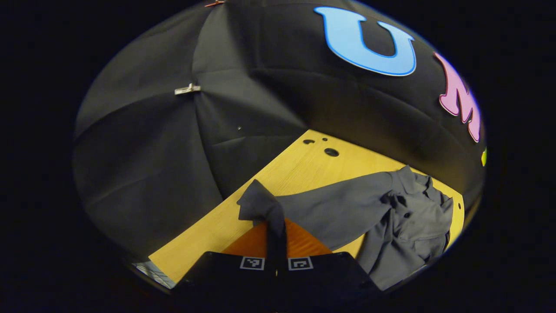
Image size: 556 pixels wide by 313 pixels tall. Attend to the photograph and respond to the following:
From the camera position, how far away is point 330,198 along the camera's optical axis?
0.892 feet

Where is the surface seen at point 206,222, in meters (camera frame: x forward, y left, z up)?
(0.217, 0.137, -0.137)

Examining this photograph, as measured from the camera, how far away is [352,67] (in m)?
0.277

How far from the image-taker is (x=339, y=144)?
49.1cm

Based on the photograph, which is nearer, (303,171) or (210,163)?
(303,171)

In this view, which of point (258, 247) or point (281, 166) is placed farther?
point (281, 166)

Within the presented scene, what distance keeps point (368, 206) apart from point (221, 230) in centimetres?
30.2

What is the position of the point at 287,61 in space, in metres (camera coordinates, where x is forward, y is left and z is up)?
(0.361, -0.034, 0.376)

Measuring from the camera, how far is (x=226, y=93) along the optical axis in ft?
1.464

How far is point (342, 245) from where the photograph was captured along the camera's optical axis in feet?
0.599

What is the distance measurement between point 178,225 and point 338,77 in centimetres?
91.2

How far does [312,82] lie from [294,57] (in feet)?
0.395

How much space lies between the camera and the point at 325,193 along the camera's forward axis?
0.289 m

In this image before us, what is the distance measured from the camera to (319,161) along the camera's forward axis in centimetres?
40.6

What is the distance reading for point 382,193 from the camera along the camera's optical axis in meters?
0.263

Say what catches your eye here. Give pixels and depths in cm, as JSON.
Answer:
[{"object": "table", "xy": [304, 169], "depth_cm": 37.4}]

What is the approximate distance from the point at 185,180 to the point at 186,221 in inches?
9.40

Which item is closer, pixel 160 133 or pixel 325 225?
pixel 325 225
